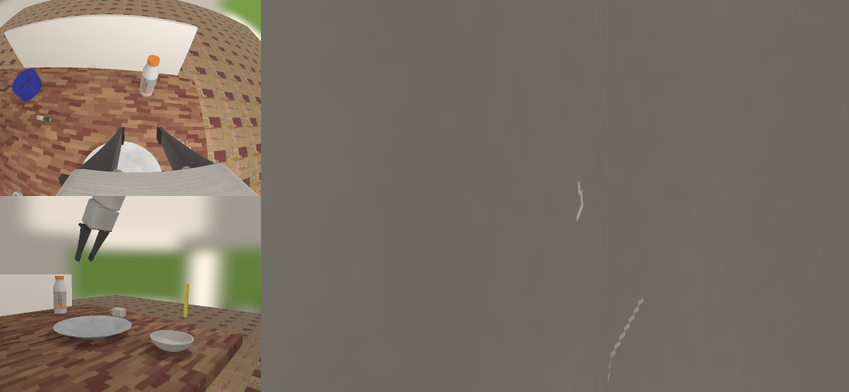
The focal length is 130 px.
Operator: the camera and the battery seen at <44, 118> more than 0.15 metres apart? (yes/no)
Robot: Yes
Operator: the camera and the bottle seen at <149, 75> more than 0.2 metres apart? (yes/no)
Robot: Yes
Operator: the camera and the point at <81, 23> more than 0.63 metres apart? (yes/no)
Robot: No
